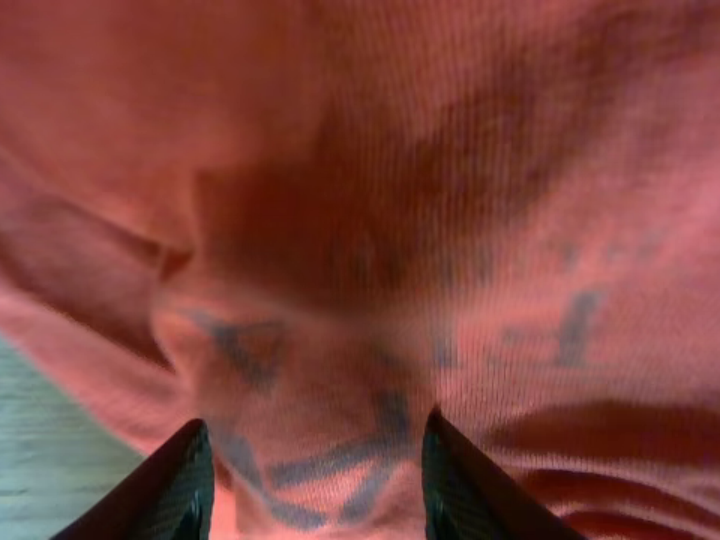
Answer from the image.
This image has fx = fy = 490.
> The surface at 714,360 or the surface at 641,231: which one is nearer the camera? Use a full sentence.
Looking at the surface at 714,360 and the surface at 641,231, what sits nearer the lens is the surface at 641,231.
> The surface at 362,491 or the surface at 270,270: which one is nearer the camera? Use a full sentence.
Looking at the surface at 362,491 and the surface at 270,270, what sits nearer the lens is the surface at 270,270.
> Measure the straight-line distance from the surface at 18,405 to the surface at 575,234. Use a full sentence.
A string stretched from the surface at 18,405 to the surface at 575,234 would measure 15.5 cm.
